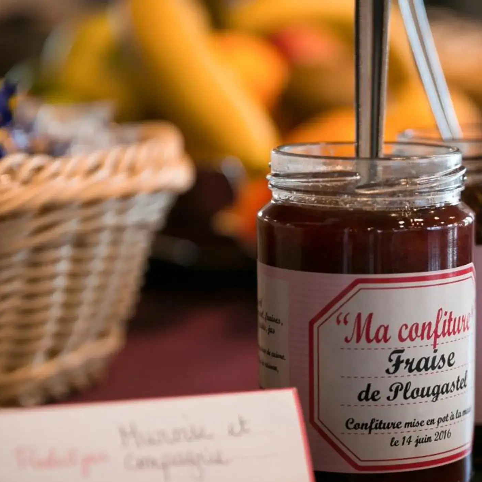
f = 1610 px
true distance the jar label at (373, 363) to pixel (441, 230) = 50 millimeters
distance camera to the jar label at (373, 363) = 536 millimeters
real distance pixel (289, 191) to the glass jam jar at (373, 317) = 54 millimeters
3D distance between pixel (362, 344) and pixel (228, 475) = 68 millimeters
